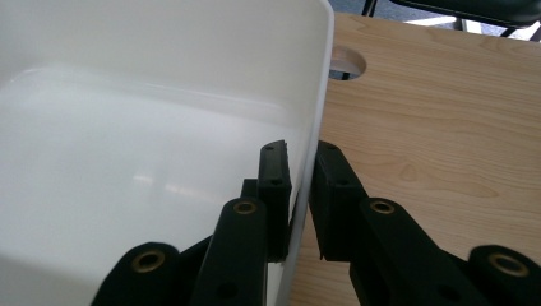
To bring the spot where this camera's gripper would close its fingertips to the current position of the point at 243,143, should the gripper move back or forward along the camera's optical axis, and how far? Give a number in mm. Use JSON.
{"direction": "forward", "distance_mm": 93}

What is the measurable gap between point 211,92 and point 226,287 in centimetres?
19.9

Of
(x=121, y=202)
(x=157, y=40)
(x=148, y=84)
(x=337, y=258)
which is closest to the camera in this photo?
(x=337, y=258)

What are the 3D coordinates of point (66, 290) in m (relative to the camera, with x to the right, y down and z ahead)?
(-0.109, 0.074, 0.147)

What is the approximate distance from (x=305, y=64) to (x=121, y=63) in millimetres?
154

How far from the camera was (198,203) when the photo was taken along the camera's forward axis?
181mm

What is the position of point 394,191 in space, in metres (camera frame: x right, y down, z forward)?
(0.084, 0.027, 0.187)

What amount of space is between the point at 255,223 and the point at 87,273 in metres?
0.147

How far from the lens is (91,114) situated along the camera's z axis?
22.3 centimetres

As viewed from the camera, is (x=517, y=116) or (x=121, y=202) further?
(x=517, y=116)

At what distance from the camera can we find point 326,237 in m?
0.077

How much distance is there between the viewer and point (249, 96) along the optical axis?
223mm

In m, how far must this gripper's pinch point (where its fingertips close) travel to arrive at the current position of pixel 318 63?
0.087

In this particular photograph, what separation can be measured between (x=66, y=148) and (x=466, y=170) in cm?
29.2

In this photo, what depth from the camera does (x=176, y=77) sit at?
0.743 feet

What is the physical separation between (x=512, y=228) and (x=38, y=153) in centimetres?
32.8

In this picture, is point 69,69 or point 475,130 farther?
point 69,69

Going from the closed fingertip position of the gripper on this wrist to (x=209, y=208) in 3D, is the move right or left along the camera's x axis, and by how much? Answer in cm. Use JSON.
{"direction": "left", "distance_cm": 4.8}

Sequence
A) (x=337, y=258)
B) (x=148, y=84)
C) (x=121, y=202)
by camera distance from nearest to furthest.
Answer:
(x=337, y=258) → (x=121, y=202) → (x=148, y=84)

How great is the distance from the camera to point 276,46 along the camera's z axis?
0.610 ft

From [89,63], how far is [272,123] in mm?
166

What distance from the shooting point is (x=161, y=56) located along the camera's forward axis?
216 millimetres

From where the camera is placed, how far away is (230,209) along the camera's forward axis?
2.77 inches

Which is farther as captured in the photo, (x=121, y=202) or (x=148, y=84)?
(x=148, y=84)

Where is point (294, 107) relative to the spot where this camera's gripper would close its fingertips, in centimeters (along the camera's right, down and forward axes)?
(1.0, -4.1, 10.3)

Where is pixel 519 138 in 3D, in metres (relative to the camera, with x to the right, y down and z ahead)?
(0.193, -0.011, 0.212)

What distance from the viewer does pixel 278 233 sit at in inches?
3.03
